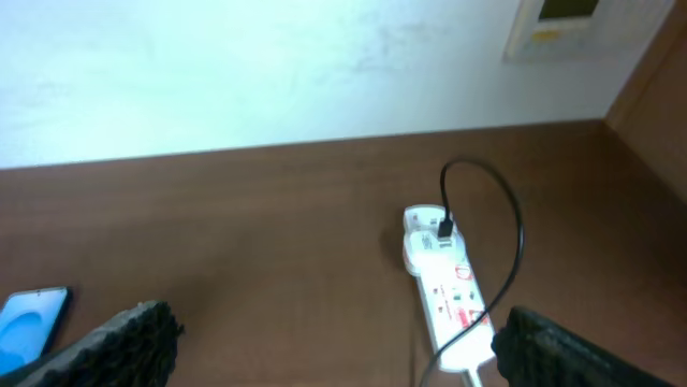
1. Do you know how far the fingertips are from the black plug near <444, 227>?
12.8 in.
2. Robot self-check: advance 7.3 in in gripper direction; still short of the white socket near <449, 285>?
Yes.
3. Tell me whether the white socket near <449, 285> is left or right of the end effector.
Right.
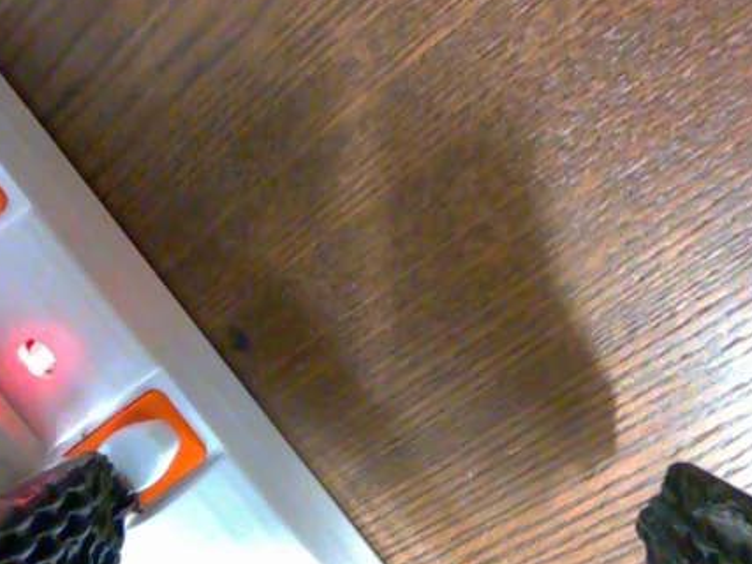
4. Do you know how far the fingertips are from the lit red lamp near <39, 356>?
2.4 in.
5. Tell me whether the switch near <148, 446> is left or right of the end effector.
Left.
